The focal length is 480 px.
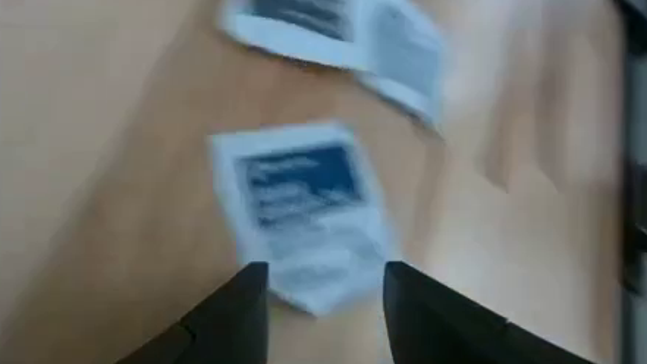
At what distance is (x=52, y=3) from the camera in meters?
0.10

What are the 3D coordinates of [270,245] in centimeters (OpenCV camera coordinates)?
(-1.3, 1.6, 11.8)

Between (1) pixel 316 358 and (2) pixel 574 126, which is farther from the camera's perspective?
(2) pixel 574 126

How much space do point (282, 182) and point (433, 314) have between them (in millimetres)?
58

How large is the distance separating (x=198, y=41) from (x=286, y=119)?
0.100ft

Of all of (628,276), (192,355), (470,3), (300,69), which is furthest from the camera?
(628,276)

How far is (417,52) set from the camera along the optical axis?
176 mm

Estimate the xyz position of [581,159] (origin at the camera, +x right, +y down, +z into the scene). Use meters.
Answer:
(0.127, -0.011, 0.246)

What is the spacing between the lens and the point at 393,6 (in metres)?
0.17

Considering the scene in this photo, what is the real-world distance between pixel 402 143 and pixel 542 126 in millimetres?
99

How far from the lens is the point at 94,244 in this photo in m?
0.09

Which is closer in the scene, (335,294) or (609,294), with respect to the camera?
(335,294)

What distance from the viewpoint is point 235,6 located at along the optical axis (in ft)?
0.42

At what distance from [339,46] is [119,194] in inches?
3.26

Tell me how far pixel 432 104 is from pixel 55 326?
0.455 ft

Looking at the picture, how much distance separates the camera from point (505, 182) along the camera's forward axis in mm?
196

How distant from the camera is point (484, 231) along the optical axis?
178 mm

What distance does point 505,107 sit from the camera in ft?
0.69

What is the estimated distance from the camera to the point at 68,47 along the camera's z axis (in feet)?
0.32

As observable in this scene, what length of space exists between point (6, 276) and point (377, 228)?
0.10m

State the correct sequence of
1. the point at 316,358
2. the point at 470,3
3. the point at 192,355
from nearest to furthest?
the point at 192,355 < the point at 316,358 < the point at 470,3

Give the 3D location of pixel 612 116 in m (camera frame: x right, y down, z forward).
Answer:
(0.165, -0.037, 0.286)

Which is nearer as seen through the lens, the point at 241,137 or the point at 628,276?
the point at 241,137
